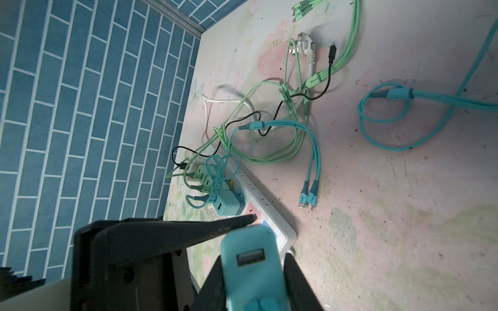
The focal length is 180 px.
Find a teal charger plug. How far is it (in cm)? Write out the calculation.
Pixel: (253, 274)
Endpoints: (223, 273), (281, 266)
Apparent size = √((281 - 223)² + (273 - 266)²) = 58 px
Actual size ≈ 2.5 cm
Distance from the camera = focal length · actual size / apparent size = 180 · 2.5 / 58 = 7.8 cm
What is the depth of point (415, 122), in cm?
18.9
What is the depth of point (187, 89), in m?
0.73
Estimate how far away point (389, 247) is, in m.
0.19
